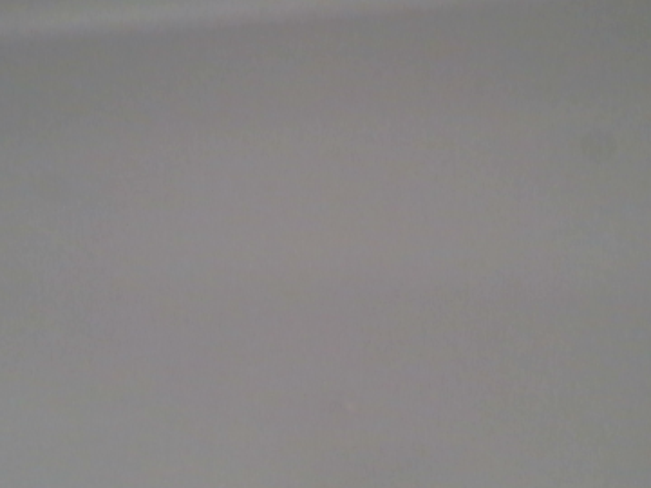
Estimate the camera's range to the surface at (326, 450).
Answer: about 49.7 cm
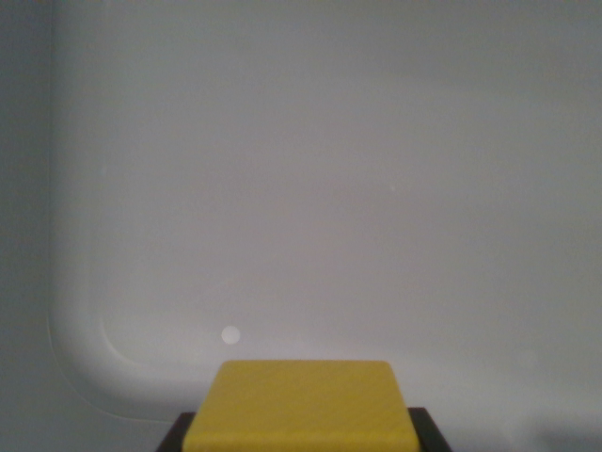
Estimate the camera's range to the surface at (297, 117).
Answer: about 46.5 cm
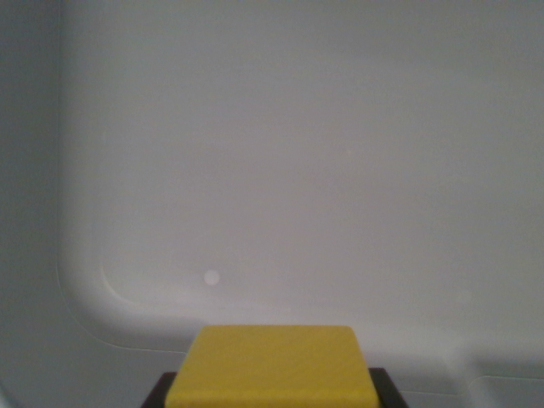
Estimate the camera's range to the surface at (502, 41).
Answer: about 47.9 cm
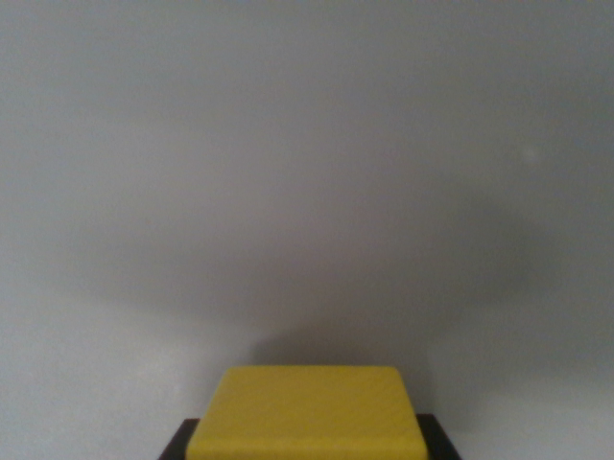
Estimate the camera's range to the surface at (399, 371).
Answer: about 15.4 cm
